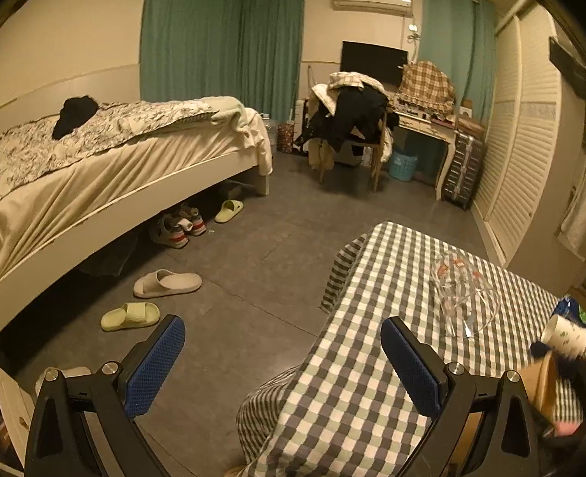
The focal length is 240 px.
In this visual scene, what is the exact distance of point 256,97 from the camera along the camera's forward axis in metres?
2.988

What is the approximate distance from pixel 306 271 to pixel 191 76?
2691mm

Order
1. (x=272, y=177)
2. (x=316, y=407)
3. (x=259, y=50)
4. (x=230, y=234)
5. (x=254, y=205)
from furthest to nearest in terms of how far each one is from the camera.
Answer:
(x=259, y=50) > (x=272, y=177) > (x=254, y=205) > (x=230, y=234) > (x=316, y=407)

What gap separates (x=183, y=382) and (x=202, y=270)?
526mm

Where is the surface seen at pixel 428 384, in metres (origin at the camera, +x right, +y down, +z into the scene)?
(0.048, 0.049, 0.062)

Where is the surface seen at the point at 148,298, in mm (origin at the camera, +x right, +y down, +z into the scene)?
(-590, 239, 832)

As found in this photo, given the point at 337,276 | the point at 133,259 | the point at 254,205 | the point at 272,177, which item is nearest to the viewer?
the point at 337,276

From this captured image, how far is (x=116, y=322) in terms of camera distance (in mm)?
678

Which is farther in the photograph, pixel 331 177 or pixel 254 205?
pixel 331 177

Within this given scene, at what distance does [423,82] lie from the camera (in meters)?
1.797

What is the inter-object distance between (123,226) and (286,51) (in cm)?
301.6

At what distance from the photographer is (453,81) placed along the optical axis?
5.488 feet

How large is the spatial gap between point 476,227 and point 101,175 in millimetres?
2534

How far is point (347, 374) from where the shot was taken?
0.598 ft

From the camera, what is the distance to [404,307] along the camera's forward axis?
251 millimetres

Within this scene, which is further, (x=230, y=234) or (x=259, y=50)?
(x=259, y=50)

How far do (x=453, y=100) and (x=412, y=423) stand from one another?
277.0 centimetres

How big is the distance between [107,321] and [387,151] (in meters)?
2.026

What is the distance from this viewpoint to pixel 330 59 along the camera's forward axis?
2.263 metres

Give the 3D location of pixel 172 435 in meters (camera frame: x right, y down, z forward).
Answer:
(-0.341, 0.565, 0.448)

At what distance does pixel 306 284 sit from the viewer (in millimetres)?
1015

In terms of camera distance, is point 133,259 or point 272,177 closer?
point 133,259

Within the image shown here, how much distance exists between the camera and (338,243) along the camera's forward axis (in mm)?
1292
